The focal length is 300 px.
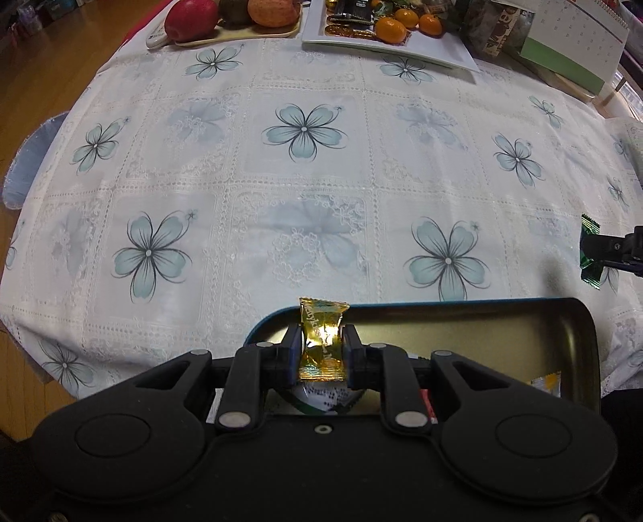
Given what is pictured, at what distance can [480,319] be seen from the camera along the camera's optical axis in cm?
21.8

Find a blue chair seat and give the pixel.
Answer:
[27, 161]

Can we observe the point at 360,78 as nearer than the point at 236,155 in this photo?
No

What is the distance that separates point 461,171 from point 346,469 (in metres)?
0.295

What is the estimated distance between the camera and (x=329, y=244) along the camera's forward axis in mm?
237

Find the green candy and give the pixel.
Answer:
(590, 275)

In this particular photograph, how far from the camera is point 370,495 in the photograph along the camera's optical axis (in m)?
0.040

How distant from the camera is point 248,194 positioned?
24.5 centimetres

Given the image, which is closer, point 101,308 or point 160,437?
point 160,437

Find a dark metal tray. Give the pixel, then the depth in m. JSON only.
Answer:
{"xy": [482, 321], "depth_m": 0.218}

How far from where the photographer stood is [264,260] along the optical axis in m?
0.228

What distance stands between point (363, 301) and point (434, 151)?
0.174 metres

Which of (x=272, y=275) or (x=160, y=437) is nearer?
(x=160, y=437)

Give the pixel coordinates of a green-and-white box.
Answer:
[562,52]

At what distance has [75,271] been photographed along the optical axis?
0.691ft

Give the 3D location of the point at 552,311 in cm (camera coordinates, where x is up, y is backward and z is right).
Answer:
(-4.7, -22.0, 21.5)

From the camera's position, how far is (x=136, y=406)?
56mm

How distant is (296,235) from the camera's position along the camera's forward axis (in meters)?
0.237

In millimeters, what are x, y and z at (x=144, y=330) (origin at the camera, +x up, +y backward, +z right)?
(-54, -201, -141)

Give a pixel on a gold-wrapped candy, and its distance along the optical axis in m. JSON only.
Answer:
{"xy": [322, 341], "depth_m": 0.149}

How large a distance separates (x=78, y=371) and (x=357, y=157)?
0.361 m

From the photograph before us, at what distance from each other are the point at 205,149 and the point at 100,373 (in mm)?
248
